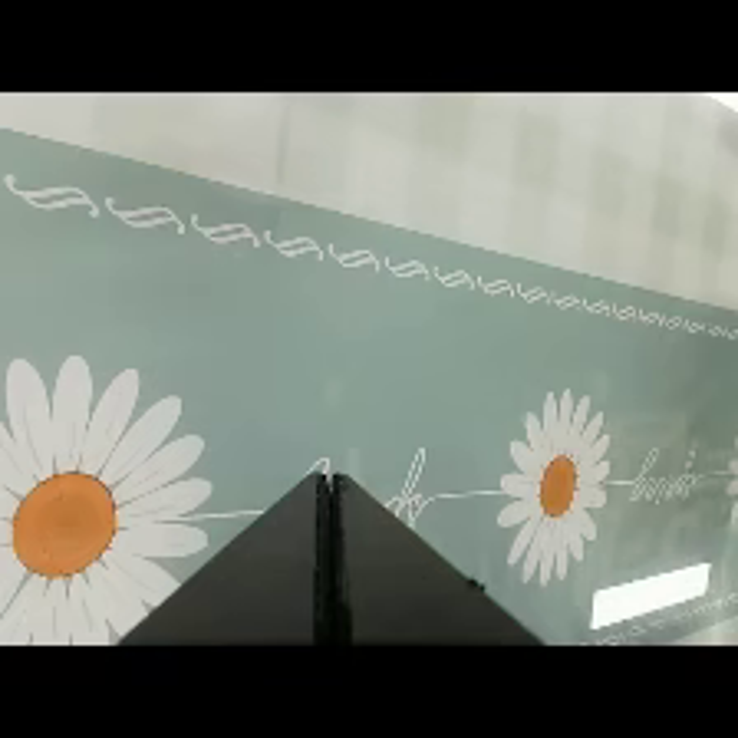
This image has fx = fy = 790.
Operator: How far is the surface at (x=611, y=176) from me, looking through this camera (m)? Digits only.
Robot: 0.489
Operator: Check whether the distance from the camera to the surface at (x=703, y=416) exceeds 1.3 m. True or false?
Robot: False
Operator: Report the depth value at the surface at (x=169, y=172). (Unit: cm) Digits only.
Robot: 29.3
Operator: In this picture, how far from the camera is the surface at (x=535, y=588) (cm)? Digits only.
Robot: 48.2
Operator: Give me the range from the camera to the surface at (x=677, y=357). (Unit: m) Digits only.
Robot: 0.572
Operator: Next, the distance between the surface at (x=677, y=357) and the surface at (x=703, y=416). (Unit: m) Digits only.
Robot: 0.070
